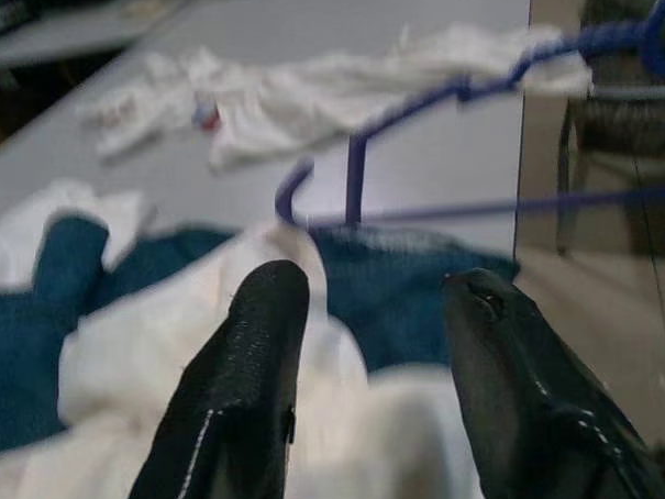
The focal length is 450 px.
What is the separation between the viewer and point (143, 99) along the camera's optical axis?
2.000ft

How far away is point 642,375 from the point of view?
886 millimetres

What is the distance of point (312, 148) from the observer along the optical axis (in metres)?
0.451

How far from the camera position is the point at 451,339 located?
0.092 m

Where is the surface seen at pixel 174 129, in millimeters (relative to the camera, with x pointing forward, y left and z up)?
(546, 195, 148)

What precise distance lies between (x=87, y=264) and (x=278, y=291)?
0.889 ft

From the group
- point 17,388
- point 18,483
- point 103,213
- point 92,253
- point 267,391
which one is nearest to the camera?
point 267,391

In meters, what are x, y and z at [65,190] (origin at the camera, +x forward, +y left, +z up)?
(0.487, 0.294, 0.064)

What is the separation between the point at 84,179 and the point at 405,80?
0.383m

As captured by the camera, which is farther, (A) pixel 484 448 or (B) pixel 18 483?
(B) pixel 18 483

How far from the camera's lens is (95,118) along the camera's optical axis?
2.015ft

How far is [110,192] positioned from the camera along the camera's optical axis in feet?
1.595

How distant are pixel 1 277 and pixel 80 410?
0.266m

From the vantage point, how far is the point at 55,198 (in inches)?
18.56

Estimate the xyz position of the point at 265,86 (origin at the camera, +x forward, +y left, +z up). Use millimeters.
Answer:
(501, 76, 184)

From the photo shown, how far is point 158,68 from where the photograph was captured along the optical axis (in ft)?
2.163

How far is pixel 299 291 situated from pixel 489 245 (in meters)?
0.251

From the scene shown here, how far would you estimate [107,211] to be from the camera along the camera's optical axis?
426mm

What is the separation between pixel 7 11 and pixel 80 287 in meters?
1.351

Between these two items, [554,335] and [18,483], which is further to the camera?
[18,483]

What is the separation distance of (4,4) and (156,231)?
128.1cm

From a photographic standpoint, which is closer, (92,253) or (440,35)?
(92,253)

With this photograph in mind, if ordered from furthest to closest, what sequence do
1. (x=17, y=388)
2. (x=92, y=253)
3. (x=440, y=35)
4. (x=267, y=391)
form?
1. (x=440, y=35)
2. (x=92, y=253)
3. (x=17, y=388)
4. (x=267, y=391)
